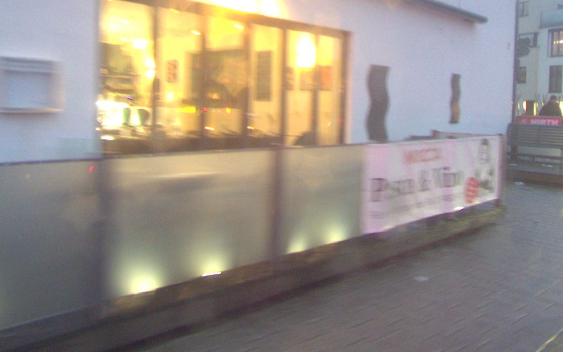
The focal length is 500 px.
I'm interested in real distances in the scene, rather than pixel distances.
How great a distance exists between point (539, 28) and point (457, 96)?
142 feet

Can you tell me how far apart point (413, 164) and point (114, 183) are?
3.02m

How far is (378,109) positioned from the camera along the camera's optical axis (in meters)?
8.50

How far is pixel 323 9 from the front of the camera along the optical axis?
7.30 meters

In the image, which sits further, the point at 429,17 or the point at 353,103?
the point at 429,17

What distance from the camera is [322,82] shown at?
9.00 m

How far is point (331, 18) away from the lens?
746cm

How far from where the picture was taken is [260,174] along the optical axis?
3.73 meters

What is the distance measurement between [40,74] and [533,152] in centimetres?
1131

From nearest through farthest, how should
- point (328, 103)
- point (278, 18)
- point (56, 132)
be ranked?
point (56, 132)
point (278, 18)
point (328, 103)

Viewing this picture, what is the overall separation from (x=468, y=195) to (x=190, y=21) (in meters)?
6.43

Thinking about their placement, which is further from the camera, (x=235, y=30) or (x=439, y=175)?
(x=235, y=30)

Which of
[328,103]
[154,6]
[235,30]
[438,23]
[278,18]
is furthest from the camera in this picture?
[235,30]

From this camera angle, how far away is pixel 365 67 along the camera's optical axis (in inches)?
323

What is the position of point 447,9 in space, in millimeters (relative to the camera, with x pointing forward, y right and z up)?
(9990, 3328, 3218)

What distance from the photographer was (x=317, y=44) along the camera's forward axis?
7.43 meters

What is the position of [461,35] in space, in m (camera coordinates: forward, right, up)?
(10.59, 3.80, 2.88)

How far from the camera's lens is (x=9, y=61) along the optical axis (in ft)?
14.0

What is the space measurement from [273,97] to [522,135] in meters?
6.72

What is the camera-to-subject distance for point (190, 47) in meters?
11.8

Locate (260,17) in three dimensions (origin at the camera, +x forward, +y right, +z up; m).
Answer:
(6.53, -0.28, 2.04)

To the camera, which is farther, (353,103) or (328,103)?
(328,103)

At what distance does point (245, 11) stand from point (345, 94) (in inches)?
96.3
